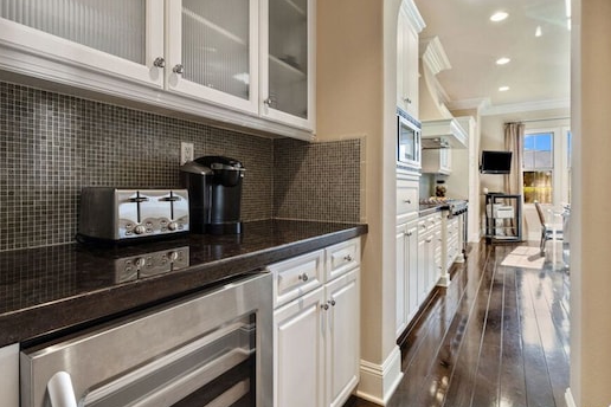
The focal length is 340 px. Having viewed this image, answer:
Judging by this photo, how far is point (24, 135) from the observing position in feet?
3.59

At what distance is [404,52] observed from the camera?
256cm

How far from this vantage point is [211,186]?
1460mm

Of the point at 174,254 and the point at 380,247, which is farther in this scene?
the point at 380,247

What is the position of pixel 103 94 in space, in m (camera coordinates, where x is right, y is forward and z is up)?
(-0.63, 1.08, 0.35)

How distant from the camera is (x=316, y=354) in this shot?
1.38m

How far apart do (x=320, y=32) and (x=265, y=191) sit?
97cm

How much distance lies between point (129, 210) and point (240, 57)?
2.62ft

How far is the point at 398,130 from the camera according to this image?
7.12 ft

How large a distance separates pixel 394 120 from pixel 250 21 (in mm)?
903

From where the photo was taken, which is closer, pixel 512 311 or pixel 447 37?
pixel 512 311

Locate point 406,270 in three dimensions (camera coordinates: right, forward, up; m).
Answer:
(0.73, 2.43, -0.48)

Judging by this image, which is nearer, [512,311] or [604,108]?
[604,108]

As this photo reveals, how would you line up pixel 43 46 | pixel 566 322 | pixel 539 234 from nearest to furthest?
pixel 43 46 → pixel 566 322 → pixel 539 234

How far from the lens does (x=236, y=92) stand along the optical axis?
1.44 m

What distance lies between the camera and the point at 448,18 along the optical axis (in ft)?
11.4

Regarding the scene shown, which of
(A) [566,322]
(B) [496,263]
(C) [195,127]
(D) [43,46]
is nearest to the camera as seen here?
(D) [43,46]

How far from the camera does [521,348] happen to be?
7.58 ft

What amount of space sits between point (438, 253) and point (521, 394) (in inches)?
74.0

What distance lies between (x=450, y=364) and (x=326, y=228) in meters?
1.30

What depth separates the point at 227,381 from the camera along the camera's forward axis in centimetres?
100

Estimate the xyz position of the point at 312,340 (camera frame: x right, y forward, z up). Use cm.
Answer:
(3, 134, -53)

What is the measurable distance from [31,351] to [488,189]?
8.46 meters
